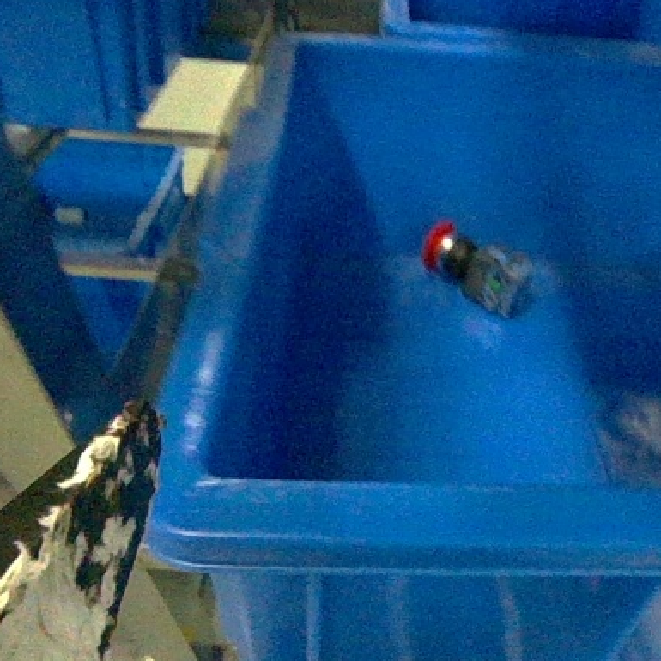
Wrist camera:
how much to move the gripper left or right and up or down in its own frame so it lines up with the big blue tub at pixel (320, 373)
2.0 inches left, 8.2 inches down
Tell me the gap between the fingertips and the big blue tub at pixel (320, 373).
approx. 13.3 inches
